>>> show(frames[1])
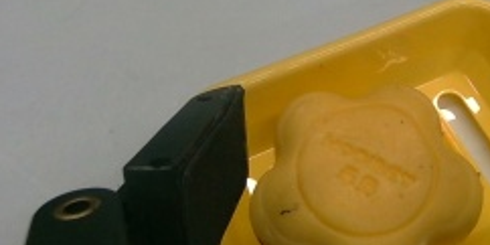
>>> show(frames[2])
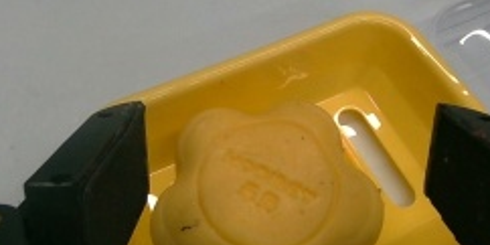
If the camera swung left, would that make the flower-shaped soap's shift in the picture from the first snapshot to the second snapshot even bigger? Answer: no
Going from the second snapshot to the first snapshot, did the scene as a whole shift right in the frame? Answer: yes
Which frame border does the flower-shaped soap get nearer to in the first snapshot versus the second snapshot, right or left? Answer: right
